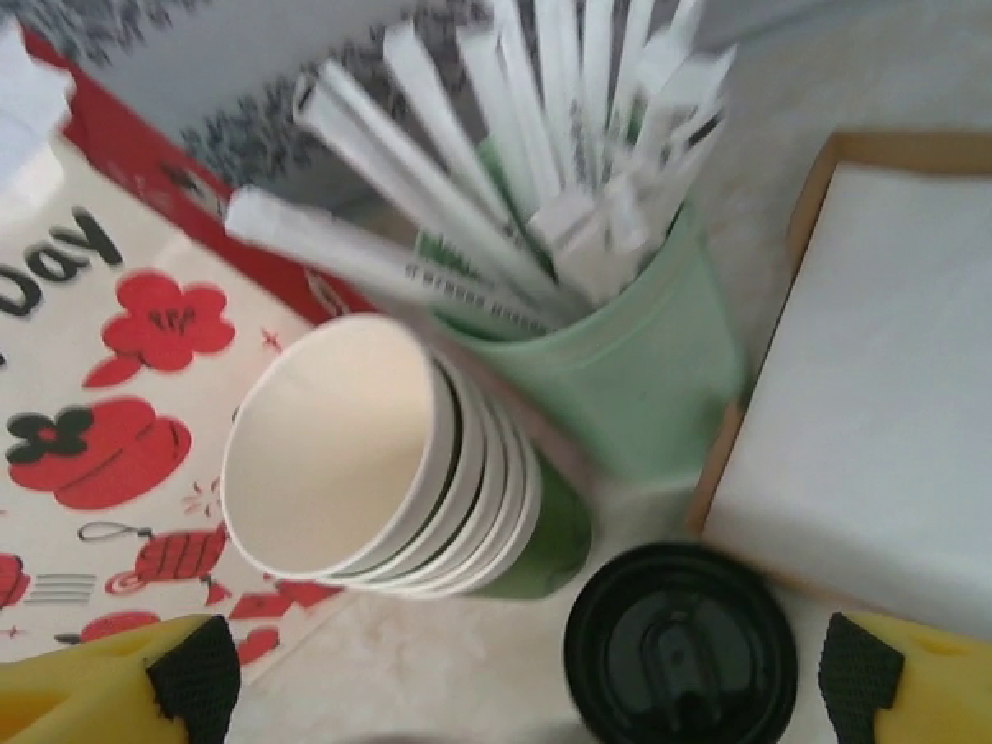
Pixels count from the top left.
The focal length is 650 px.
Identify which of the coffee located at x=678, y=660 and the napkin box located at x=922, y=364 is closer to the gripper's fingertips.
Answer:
The coffee.
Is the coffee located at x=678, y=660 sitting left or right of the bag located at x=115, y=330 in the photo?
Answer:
Right.
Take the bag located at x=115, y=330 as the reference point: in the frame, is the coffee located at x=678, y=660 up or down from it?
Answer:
Down.
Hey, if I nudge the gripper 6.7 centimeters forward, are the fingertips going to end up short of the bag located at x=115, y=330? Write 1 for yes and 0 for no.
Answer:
1
